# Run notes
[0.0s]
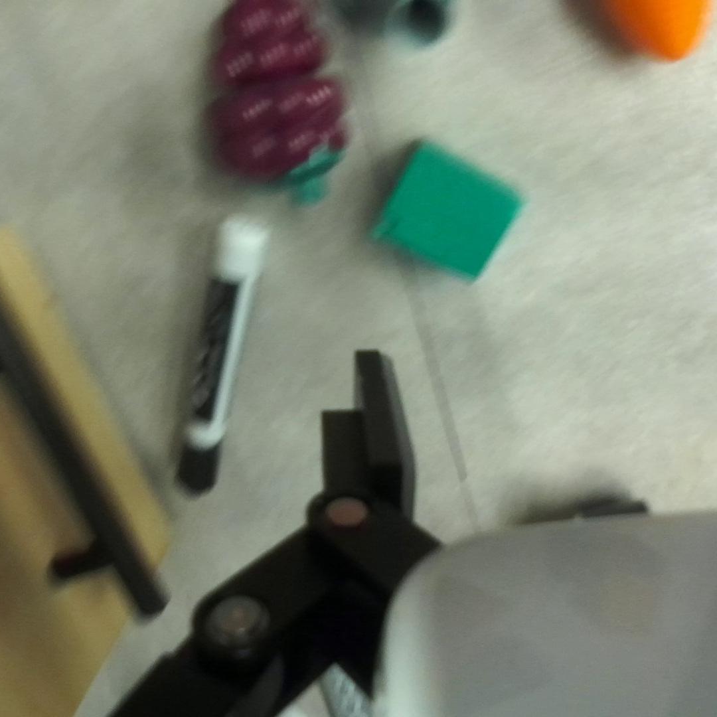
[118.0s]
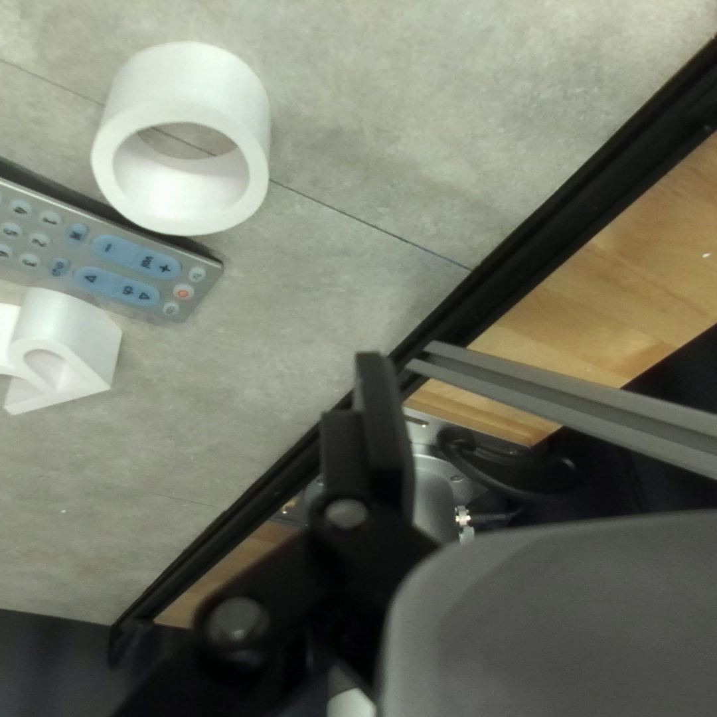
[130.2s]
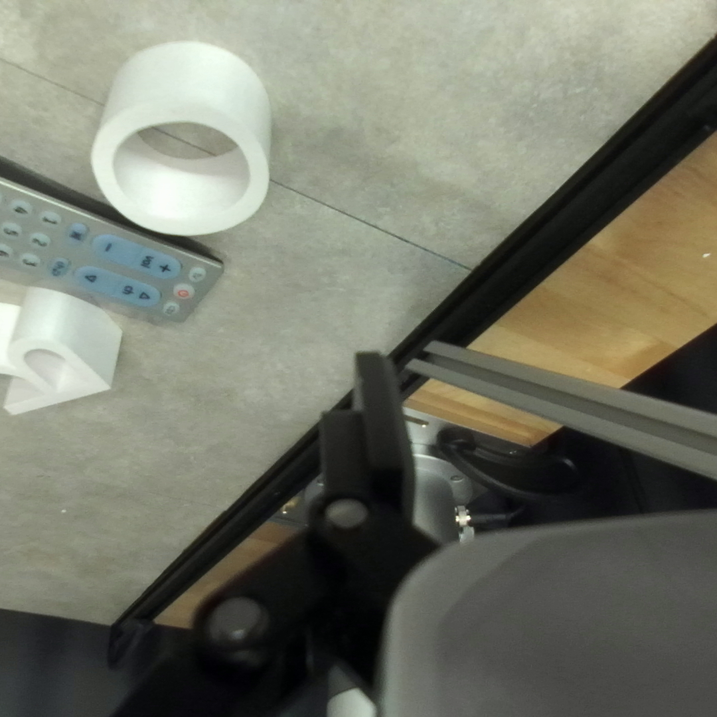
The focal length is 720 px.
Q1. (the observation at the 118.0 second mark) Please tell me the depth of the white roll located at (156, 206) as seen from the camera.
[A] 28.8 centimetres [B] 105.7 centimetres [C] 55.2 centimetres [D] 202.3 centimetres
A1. A

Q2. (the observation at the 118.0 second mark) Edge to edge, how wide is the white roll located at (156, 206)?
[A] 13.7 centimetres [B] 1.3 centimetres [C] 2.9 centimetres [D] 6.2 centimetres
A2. D

